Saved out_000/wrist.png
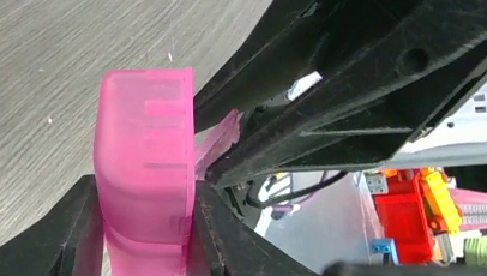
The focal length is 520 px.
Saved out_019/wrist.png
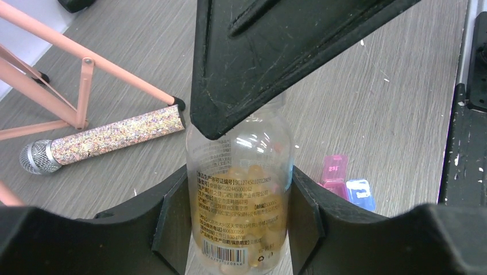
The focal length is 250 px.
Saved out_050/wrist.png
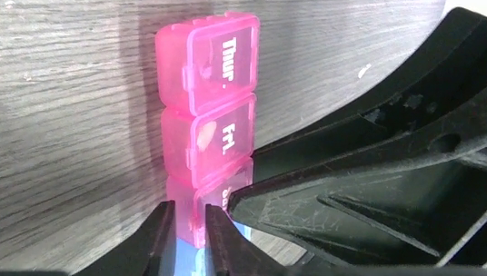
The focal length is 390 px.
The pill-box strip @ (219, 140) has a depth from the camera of 6 in.
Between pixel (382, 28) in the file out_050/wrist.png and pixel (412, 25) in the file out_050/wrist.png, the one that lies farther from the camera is pixel (412, 25) in the file out_050/wrist.png.
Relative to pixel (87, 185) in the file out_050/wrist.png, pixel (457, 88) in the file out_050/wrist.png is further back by 2 in.
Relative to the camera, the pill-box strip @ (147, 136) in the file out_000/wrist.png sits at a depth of 4 in.
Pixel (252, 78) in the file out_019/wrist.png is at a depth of 3 in.
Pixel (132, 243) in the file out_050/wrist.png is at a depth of 4 in.
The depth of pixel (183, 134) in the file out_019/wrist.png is 15 in.
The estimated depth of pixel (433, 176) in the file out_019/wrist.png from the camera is 13 in.
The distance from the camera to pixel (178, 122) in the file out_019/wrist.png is 14 in.
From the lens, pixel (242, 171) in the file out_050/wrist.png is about 6 in away.
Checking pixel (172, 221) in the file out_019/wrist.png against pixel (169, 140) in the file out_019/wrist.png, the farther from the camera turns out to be pixel (169, 140) in the file out_019/wrist.png.
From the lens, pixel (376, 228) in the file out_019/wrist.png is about 2 in away.
